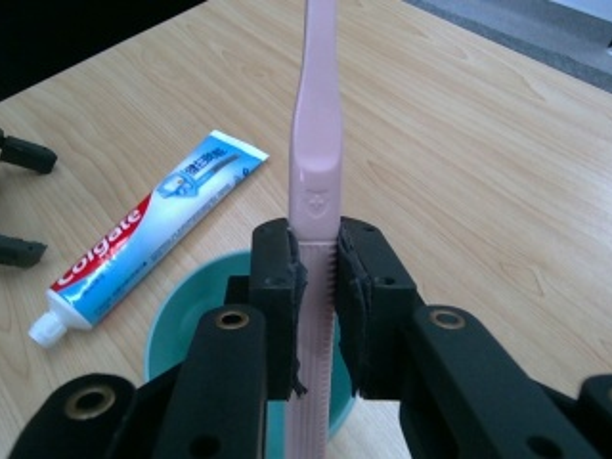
At what distance from the camera does the spot at pixel (582, 297) appear (centimetres)?
That's 27.9 cm.
What's the z-distance of the spot at pixel (475, 157) from the camera (centimetres)?
I'd say 34.7 cm.
So how far is the spot at pixel (287, 25) from the spot at pixel (582, 297) (centimetres)?
That's roughly 38.2 cm.
Camera distance of the spot at pixel (287, 25) (centimetres)?
That's 46.2 cm.
What is the depth value of the spot at pixel (509, 209) (centimetres)?
31.8 cm, roughly.
dist the spot at pixel (509, 209) to the spot at pixel (87, 127) (centimetres)?
Around 37.6 cm, point to point.
Tell which is farther away: the spot at pixel (519, 83) or the spot at pixel (119, 364).
The spot at pixel (519, 83) is further.
Give me the range from the camera to the spot at pixel (87, 127). Report lengths in centimetres.
It's about 38.4 cm away.
